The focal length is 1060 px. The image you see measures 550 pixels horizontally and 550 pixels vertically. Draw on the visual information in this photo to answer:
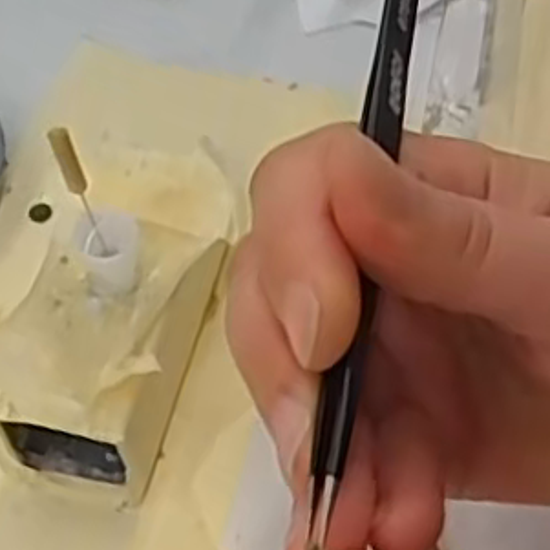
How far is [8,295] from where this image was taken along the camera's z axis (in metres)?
0.29

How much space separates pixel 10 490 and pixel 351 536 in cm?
12.5

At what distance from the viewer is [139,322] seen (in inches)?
9.63

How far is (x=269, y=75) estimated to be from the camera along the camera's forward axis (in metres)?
0.33

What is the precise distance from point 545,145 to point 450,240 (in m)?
0.15

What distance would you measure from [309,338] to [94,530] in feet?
0.38

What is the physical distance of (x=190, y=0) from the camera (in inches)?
13.90

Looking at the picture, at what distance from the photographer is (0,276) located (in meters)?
0.29

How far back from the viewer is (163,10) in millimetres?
348

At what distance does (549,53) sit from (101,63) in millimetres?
142

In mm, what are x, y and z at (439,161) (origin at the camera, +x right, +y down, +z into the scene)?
(32, -22, 199)

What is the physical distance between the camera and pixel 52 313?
9.71 inches

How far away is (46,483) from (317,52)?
159 millimetres

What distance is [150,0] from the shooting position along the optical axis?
1.148 ft

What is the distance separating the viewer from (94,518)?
254 millimetres

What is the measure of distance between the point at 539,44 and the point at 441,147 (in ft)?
0.48

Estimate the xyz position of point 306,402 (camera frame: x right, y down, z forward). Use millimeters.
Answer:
(5, 19, 159)

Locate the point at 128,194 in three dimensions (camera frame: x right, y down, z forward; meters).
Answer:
(-0.036, -0.020, 0.265)
